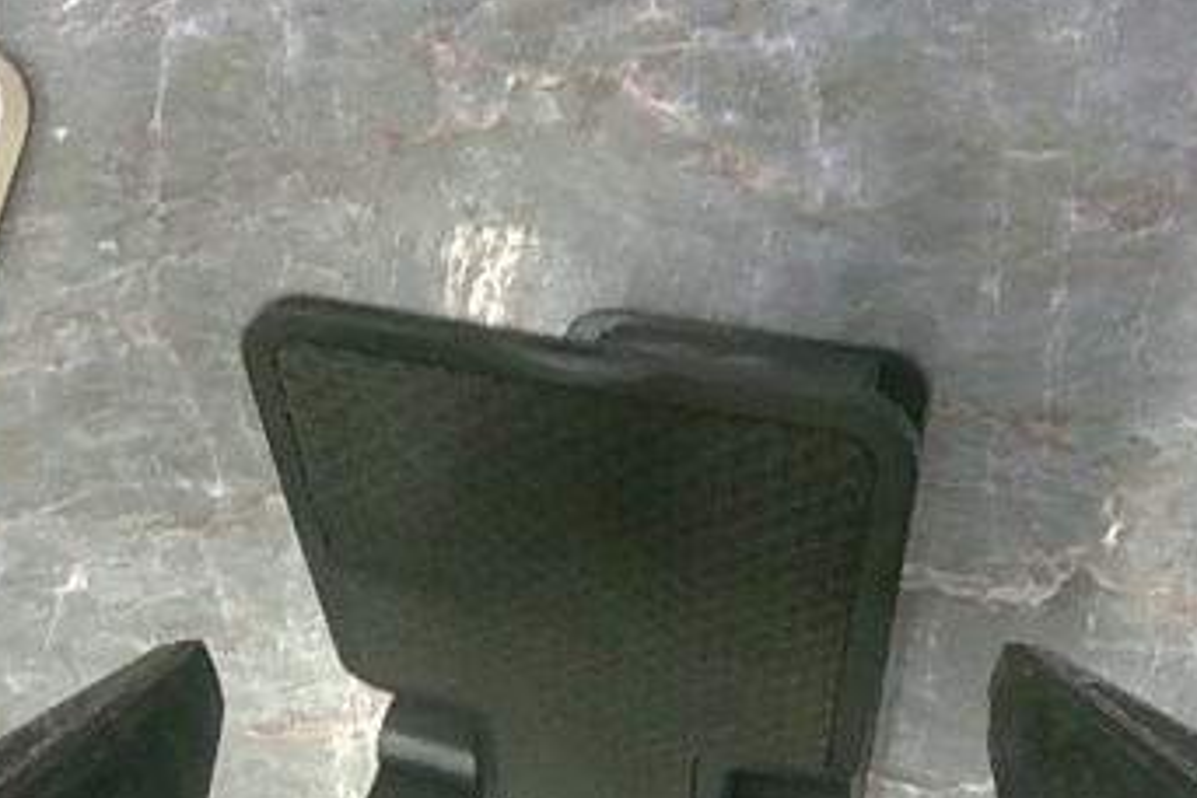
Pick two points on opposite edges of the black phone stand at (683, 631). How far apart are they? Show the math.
True size: about 6.8 cm
Edge pixels: (308, 569), (888, 666)
Apparent size = sqrt((888 - 308)^2 + (666 - 569)^2) = 588 px
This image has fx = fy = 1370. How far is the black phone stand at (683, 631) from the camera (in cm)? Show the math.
Distance = focal length * true size / apparent size = 1370 * 6.8 / 588 = 15.8 cm
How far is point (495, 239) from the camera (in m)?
0.272
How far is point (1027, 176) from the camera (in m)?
0.248
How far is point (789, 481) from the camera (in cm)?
12.7
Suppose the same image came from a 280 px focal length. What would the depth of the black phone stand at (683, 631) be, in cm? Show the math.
Distance = focal length * true size / apparent size = 280 * 6.8 / 588 = 3.2 cm
